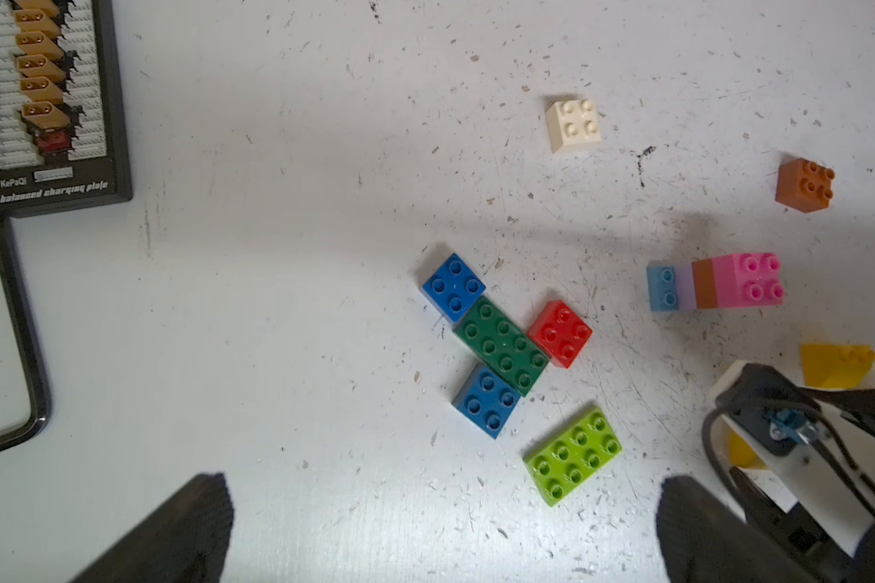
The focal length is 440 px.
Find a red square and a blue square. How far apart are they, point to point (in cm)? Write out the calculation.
Red square: at (559, 332), depth ~ 30.3 cm
Blue square: at (453, 290), depth ~ 29.3 cm
Difference across the image ~ 7.8 cm
Depth difference = 30.3 - 29.3 = 1.0 cm
Total distance = sqrt(difference across the image**2 + depth difference**2) = sqrt(7.8**2 + 1.0**2) = 7.9 cm
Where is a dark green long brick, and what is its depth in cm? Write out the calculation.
Pixel: (488, 332)
Opposite edges: (467, 312), (537, 379)
Span in pixels = sqrt((537 - 467)**2 + (379 - 312)**2) = 97 px
True span ~ 6.3 cm
Depth = focal length * true span / span in pixels = 440 * 6.3 / 97 = 28.6 cm
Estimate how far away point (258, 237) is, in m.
0.295
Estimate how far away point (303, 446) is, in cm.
28.1
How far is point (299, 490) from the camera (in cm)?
27.6
